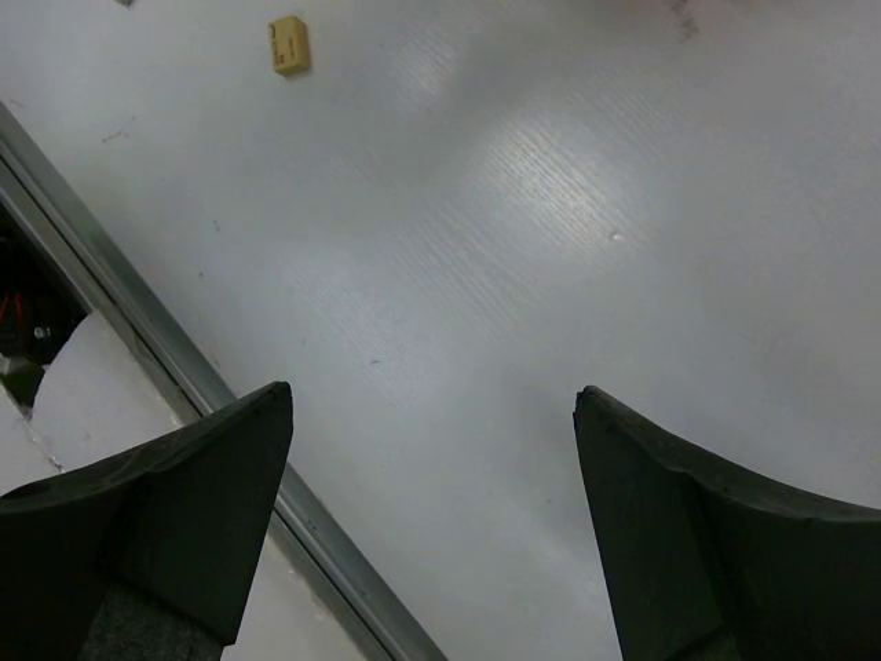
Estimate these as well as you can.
<question>Which way is the pale smudged eraser located at 289,40 from the gripper, left or right? Tell me briefly.</question>
<answer>Easy: left.</answer>
<question>Would the hand remain short of the pale smudged eraser located at 289,40 following a 40 cm forward move along its axis? Reply YES or NO.</question>
<answer>NO</answer>
